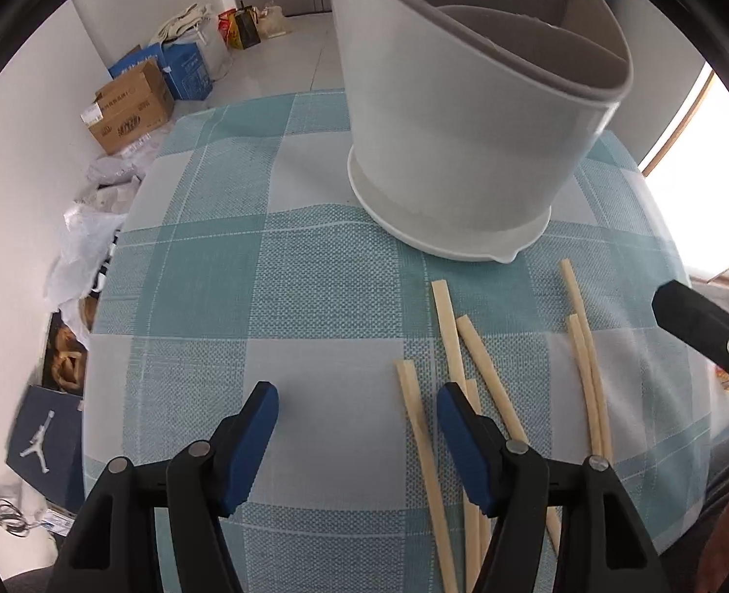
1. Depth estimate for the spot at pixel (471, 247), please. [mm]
124mm.
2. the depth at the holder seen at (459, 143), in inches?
3in.
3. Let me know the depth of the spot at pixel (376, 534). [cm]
9cm.
